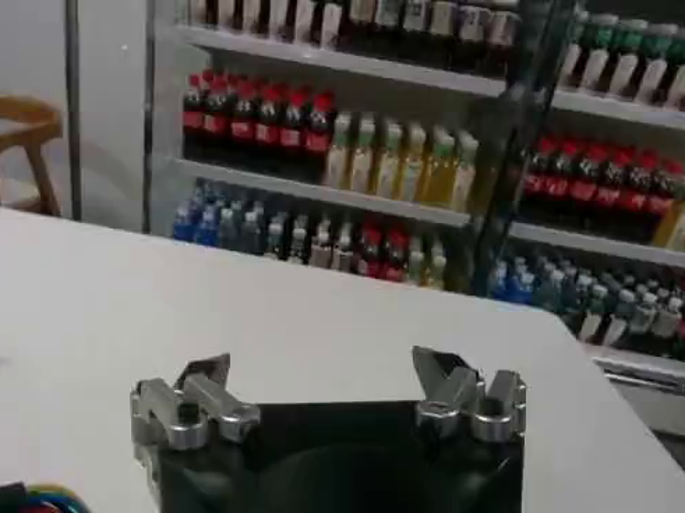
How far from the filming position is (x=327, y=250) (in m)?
1.39

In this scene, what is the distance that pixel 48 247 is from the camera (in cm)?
56.0

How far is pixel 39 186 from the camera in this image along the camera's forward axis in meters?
1.50

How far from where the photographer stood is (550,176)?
131.4 centimetres

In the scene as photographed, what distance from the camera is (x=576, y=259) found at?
1546 mm

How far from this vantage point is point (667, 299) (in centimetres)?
144.5

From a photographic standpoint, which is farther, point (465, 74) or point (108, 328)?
point (465, 74)

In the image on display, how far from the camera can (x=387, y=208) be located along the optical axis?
1340mm

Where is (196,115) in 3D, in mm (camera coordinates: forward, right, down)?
(1303, -421, -404)

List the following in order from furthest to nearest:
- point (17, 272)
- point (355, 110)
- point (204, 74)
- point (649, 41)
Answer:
point (355, 110)
point (204, 74)
point (649, 41)
point (17, 272)

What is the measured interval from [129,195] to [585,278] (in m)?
1.81

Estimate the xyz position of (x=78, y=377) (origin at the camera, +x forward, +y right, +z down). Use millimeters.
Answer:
(364, -218, 99)

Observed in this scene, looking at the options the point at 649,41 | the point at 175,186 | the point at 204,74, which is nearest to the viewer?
the point at 649,41

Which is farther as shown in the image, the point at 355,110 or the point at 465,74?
the point at 355,110

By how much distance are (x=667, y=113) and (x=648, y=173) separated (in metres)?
0.16

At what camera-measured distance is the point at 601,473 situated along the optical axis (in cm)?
38.5

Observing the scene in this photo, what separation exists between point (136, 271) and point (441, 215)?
96.5 cm

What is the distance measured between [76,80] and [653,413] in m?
2.38

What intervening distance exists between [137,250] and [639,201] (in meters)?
1.32

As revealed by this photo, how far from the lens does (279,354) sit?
0.45m

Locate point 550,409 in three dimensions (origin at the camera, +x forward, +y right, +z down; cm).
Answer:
(45.5, 20.0, 14.8)

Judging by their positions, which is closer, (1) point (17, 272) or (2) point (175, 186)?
(1) point (17, 272)

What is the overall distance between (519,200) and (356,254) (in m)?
0.49
